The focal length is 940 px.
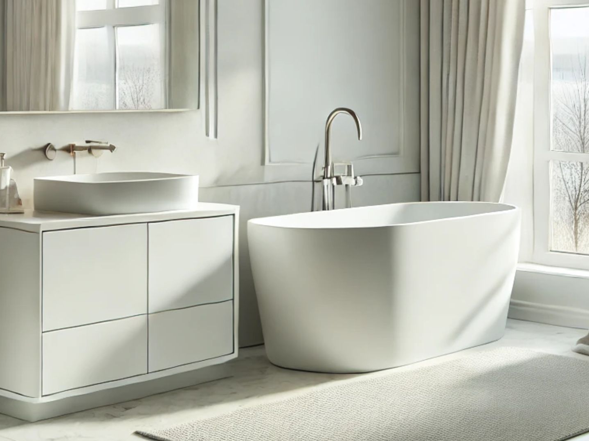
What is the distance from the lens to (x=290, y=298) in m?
3.79

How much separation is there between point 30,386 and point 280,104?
200 centimetres

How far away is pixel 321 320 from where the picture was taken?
3.75 metres

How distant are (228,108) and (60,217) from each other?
1303 mm

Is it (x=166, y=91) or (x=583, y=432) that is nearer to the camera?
(x=583, y=432)

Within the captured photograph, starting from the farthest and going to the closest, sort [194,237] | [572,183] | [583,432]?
[572,183] → [194,237] → [583,432]

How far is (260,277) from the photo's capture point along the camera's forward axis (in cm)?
389

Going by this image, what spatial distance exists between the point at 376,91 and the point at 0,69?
2252 mm

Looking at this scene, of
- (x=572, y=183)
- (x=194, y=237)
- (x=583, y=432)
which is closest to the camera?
(x=583, y=432)

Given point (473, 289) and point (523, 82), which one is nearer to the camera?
point (473, 289)

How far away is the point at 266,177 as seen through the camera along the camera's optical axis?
452 cm

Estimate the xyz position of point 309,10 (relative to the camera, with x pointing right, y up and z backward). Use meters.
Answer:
(0.07, 1.06, -4.69)

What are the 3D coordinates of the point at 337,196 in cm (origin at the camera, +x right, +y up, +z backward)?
(22, 13, -482)

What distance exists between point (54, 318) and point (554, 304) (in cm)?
275

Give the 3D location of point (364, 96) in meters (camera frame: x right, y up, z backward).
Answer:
(0.38, 0.66, -5.03)

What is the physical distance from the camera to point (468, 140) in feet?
16.8

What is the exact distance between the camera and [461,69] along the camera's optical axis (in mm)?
5115

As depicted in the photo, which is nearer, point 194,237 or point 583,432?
point 583,432

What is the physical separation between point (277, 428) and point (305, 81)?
2.12 metres

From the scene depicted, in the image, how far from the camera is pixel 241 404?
3.44 m

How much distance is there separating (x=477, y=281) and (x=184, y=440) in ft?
5.75

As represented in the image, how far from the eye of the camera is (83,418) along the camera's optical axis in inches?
128

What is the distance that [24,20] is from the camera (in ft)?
11.5
